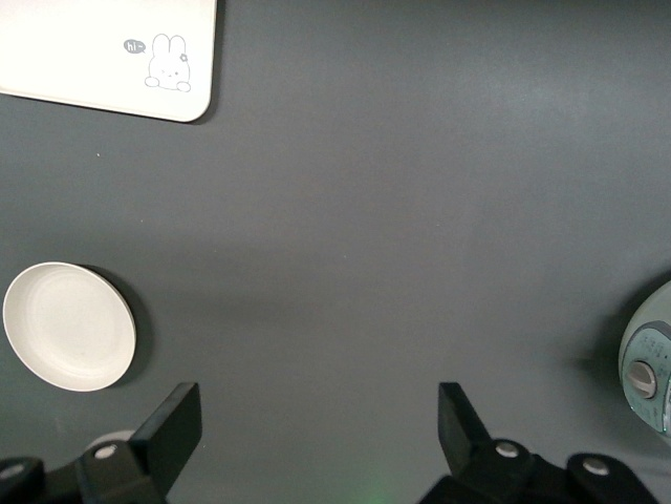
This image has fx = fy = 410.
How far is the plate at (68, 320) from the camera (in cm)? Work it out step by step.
Physical span: about 19.9 cm
Opposite edges: (18, 275), (120, 377)
Apparent span = sqrt((120 - 18)^2 + (377 - 275)^2) = 144 px
Depth = focal length * physical span / apparent span = 410 * 19.9 / 144 = 56.7 cm
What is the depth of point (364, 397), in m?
0.58
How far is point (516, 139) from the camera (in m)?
0.48
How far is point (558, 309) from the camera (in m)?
0.52
